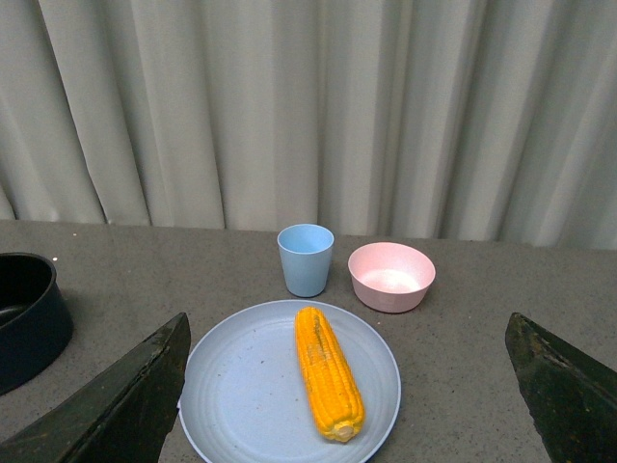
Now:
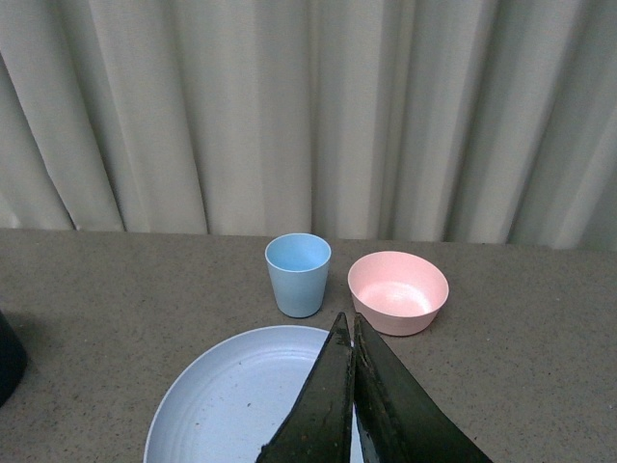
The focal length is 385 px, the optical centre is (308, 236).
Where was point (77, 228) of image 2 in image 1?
[109, 222]
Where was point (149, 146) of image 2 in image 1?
[178, 148]
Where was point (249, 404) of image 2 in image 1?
[262, 362]
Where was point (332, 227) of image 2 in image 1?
[336, 224]
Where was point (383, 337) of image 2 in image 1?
[378, 313]
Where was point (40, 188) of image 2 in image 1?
[80, 185]
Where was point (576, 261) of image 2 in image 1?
[554, 257]
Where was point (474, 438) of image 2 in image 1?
[452, 391]
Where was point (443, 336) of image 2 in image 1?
[431, 314]
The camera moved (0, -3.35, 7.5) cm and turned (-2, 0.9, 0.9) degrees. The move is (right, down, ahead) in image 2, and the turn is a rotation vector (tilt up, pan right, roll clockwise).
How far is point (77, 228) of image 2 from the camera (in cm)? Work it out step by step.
In image 1: (109, 222)
Lens distortion: small
With the camera's turn undone = (109, 222) rotated by (2, -0.9, -0.9) degrees = (101, 212)
Shift in x = 101 - 77 = 24 px
Pixels from centre = 101 - 308 = -207 px
Depth = (focal length * move right - pixels from centre * move ahead) / shift = (385 * 0 - (-207) * 7.5) / 24 = (0 - (-1552.5)) / 24 = 1552.5 / 24 = 64.7 cm
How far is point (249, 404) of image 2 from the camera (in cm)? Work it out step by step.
In image 1: (262, 362)
Lens distortion: small
With the camera's turn undone = (262, 362) rotated by (2, -0.9, -0.9) degrees = (258, 348)
Shift in y = 348 - 404 = -56 px
Pixels from centre = 348 - 236 = 112 px
Depth = (focal length * move down - pixels from centre * move ahead) / shift = (385 * (-3.35) - 112 * 7.5) / (-56) = (-1289.75 - 840) / (-56) = -2129.75 / (-56) = 38.0 cm
